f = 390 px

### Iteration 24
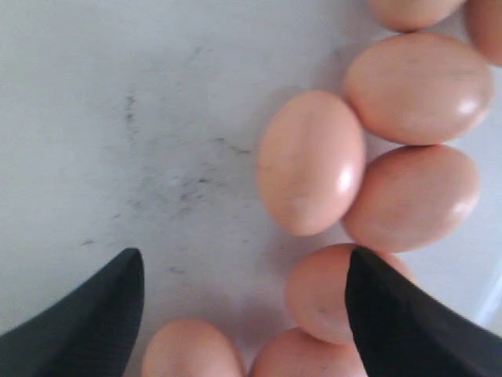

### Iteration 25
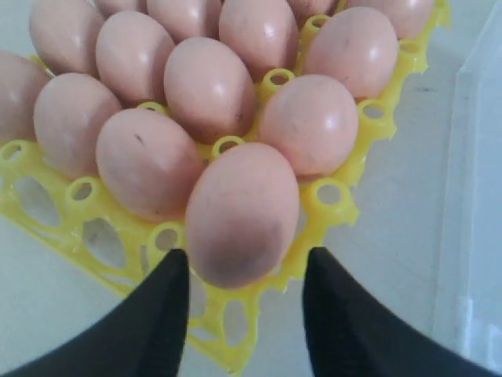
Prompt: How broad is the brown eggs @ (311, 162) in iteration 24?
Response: 1.6 inches.

